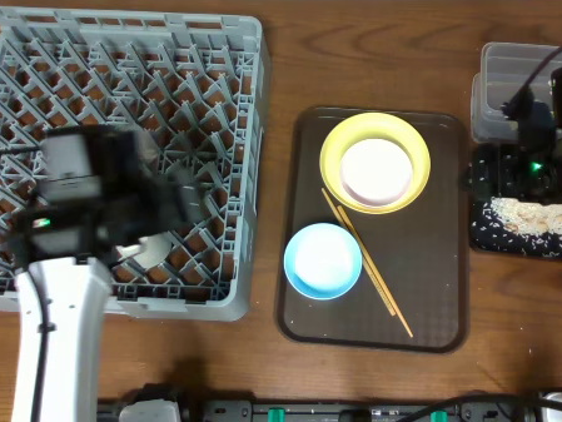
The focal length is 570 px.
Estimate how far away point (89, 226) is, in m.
0.489
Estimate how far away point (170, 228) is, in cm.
66.2
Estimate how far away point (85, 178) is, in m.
0.543
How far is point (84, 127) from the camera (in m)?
0.541
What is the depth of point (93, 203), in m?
0.505
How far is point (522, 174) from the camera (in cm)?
66.5
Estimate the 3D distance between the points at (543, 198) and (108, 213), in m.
0.490
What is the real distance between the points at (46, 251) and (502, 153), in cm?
49.6
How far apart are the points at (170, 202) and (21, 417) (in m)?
0.289
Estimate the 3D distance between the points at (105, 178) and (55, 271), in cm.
12.5
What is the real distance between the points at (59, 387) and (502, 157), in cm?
51.5
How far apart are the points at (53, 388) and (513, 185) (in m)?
0.519
